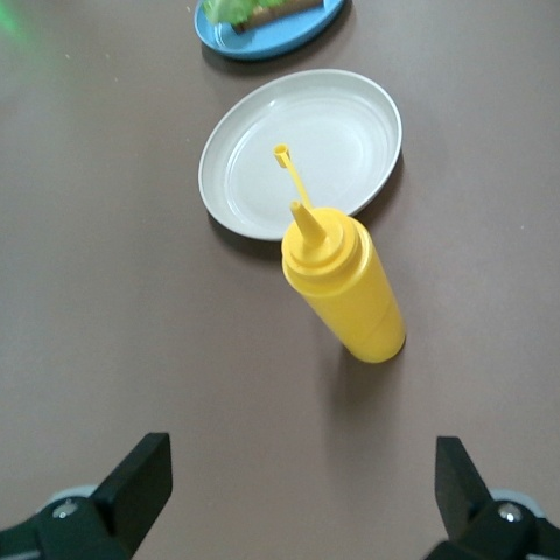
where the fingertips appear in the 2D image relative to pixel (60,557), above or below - above
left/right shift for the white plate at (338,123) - right 1.5 cm
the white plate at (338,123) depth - 44.4 cm
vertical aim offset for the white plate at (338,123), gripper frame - up 18.2 cm
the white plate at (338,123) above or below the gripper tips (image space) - above
